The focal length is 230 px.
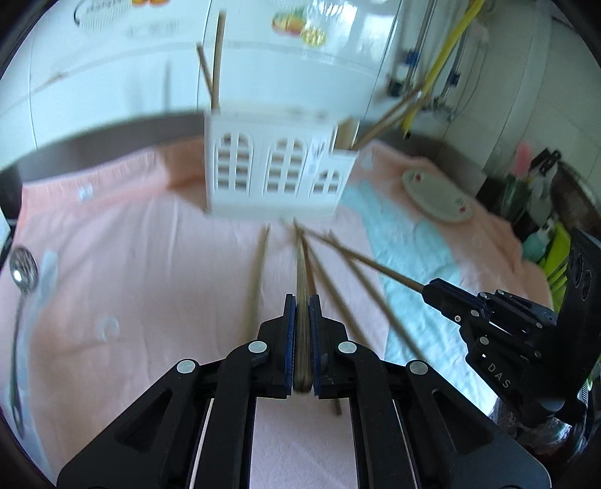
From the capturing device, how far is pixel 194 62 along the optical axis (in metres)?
0.24

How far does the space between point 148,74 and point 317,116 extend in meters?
0.27

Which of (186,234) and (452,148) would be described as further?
(452,148)

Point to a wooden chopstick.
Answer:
(302,263)

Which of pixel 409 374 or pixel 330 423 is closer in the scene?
pixel 409 374

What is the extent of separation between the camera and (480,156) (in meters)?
0.46

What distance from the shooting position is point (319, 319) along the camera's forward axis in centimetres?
9.7

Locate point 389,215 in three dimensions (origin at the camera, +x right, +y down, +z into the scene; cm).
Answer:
(15.6, -4.9, 39.4)

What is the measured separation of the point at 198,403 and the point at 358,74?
0.49 metres

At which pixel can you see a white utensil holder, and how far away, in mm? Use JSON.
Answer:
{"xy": [278, 169], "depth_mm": 263}

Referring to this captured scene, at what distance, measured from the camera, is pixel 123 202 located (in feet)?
0.88

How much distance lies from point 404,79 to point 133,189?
1.750ft

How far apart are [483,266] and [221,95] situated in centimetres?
55.7

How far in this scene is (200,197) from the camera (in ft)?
1.04

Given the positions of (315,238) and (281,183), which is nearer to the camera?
(281,183)

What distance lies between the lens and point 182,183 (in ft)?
1.06

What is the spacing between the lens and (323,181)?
295mm

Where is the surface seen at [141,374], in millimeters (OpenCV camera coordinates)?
(-141, 114, 141)

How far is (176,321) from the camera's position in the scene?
0.614ft

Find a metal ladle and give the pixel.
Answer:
[22,271]
